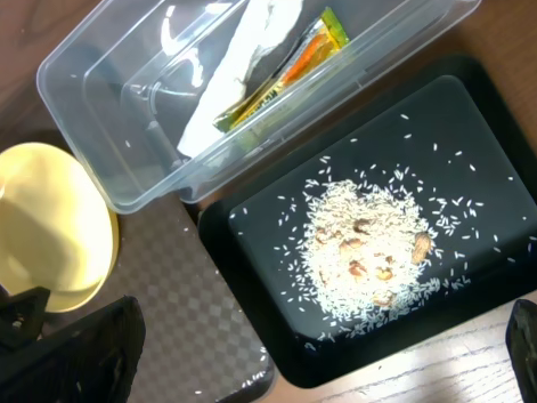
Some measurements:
Prompt: will need to grip the black tray near (444,107), how wide is it
Measure in mm.
Response: Side to side, the width of the black tray near (444,107) is about 198mm.

Prompt: how big is the black tray near (444,107) lengthwise
Measure in mm.
Response: In real life, the black tray near (444,107) is about 283mm long.

Prompt: Please report the distance between the lens and the black tray near (444,107). Measure in mm.
Response: The z-distance from the camera to the black tray near (444,107) is 306mm.

